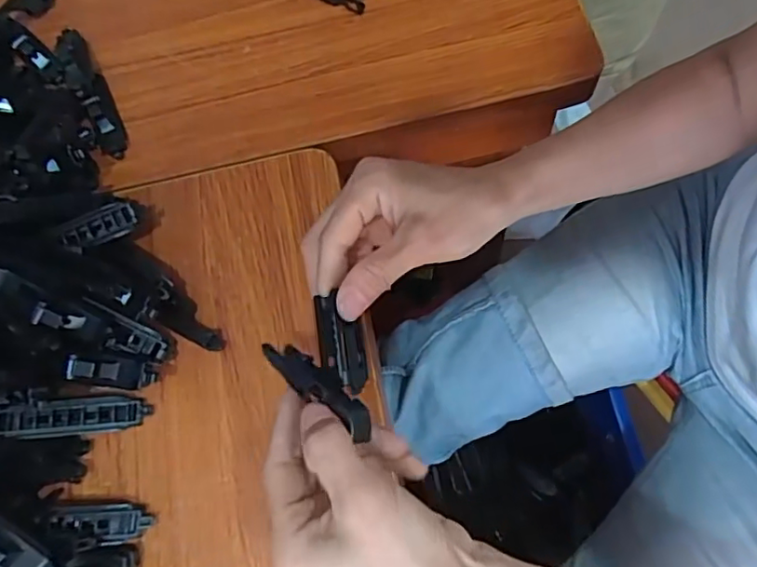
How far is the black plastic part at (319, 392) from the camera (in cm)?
27.0
